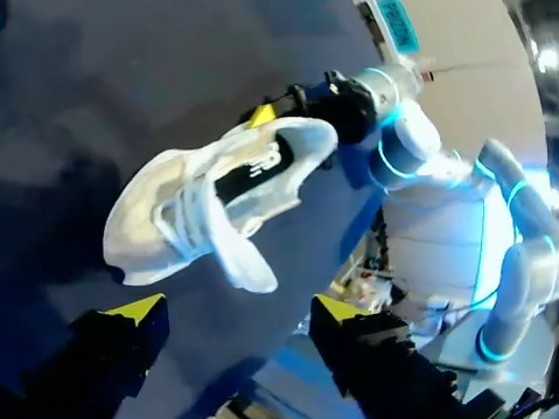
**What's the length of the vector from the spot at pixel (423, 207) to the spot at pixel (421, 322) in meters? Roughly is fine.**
1.3 meters

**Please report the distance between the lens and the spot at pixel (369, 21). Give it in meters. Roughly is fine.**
1.2 meters

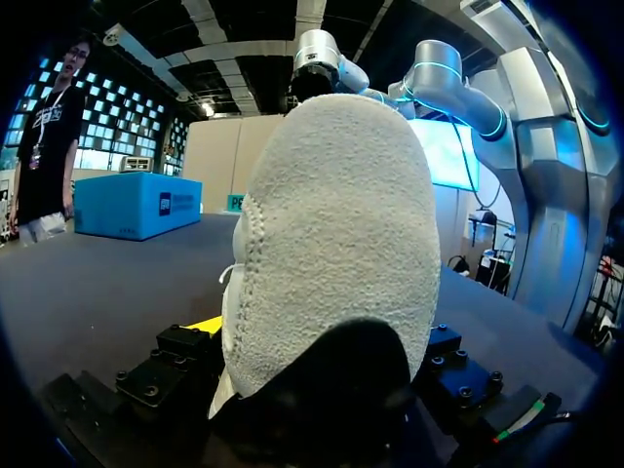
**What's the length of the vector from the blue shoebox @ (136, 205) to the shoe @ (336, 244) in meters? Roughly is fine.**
0.4 meters

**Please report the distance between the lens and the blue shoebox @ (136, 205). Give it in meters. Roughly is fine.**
0.3 meters

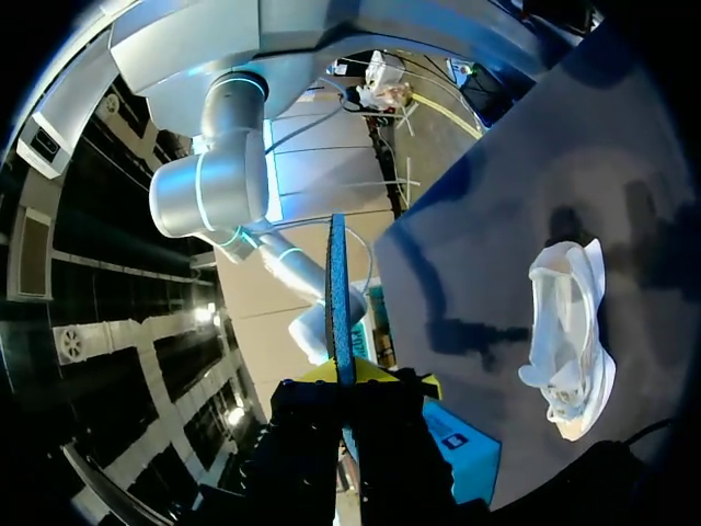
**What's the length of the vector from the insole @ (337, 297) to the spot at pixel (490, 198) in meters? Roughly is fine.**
0.4 meters

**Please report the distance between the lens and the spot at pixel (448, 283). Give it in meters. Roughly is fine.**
0.5 meters

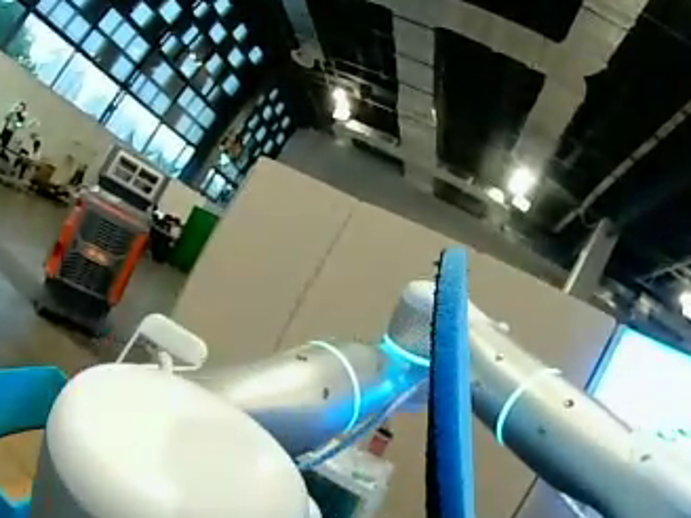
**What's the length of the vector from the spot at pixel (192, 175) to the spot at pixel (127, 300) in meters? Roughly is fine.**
3.9 meters

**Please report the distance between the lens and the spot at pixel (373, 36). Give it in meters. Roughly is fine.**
6.5 meters

